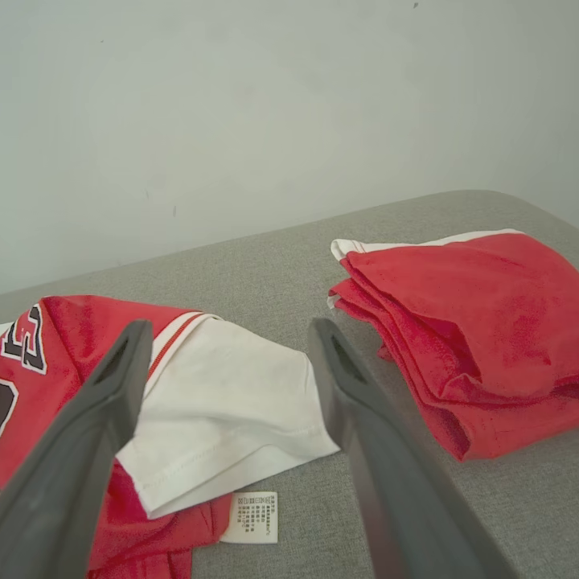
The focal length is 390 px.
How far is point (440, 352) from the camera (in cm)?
19.8
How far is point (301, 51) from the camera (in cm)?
50.1
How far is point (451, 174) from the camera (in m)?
0.603
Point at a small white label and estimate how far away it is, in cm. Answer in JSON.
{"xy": [252, 527], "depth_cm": 19.8}
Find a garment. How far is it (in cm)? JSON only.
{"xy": [523, 360], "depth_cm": 19.7}
